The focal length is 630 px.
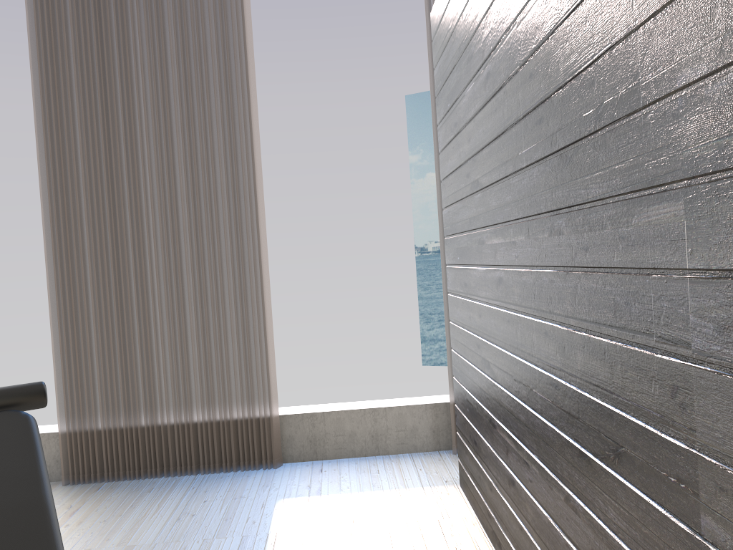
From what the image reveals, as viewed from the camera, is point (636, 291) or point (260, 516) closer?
point (636, 291)

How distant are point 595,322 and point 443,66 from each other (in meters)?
1.69

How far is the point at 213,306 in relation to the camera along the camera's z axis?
10.8ft

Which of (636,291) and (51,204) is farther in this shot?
(51,204)

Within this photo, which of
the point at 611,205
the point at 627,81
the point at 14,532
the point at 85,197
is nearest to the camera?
the point at 627,81

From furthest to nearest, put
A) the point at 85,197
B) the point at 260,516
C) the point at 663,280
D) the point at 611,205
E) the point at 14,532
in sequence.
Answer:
the point at 85,197
the point at 260,516
the point at 14,532
the point at 611,205
the point at 663,280

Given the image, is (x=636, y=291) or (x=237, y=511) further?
(x=237, y=511)

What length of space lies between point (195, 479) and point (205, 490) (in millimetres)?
202

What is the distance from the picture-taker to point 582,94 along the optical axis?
1.22m

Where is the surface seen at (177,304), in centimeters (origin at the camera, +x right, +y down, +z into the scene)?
(-98, 15, 328)

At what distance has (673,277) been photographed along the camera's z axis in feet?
3.06

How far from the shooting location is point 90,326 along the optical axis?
10.7 feet

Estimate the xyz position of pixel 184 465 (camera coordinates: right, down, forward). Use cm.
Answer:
(-95, 99, 330)

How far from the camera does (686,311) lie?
0.91 m

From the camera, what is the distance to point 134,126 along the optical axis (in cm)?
325

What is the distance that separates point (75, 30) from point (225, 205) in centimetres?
117

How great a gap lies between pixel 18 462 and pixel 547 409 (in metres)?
1.39

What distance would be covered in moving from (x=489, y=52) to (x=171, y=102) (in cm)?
197

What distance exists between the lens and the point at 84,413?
328 centimetres

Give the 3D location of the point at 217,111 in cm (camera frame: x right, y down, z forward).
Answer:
(-76, -84, 327)

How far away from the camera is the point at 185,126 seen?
3276 mm

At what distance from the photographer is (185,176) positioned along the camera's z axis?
327 centimetres

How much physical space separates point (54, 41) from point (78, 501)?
2.28m
